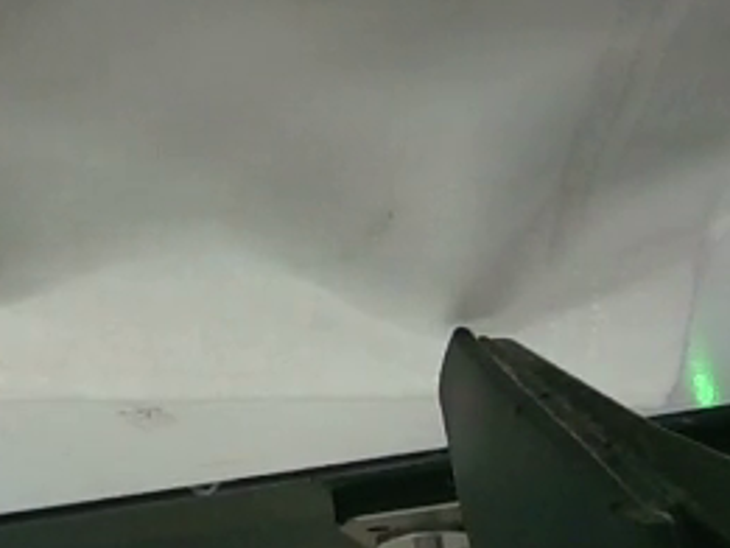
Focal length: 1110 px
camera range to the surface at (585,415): 4 in
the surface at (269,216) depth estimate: 6 in
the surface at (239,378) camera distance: 8 in
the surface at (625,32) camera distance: 5 in
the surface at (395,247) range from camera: 6 in
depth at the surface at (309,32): 4 in
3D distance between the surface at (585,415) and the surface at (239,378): 4 in
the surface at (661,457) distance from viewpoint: 4 in
